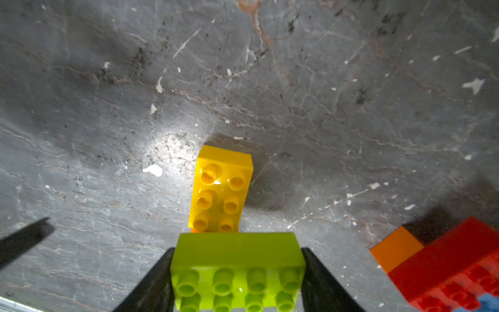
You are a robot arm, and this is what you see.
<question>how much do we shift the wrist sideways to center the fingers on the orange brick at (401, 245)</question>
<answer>About 0.123m right.</answer>
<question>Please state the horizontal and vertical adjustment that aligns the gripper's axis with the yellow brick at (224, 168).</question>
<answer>It's 0.010m left and 0.037m up.</answer>
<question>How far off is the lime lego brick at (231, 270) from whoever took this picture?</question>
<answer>It's about 0.085m away.</answer>
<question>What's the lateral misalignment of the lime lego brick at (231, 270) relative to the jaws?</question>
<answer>Probably 0.005m left.</answer>
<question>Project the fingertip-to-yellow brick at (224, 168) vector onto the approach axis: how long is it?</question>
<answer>Roughly 0.024m ahead of the tips.</answer>
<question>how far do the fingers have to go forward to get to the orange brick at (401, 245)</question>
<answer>0.030m ahead.</answer>
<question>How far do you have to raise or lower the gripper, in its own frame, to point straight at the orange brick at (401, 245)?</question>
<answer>Move the gripper 0.029m down.</answer>
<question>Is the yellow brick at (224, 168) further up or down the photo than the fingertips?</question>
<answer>The yellow brick at (224, 168) is further up in the photo.</answer>
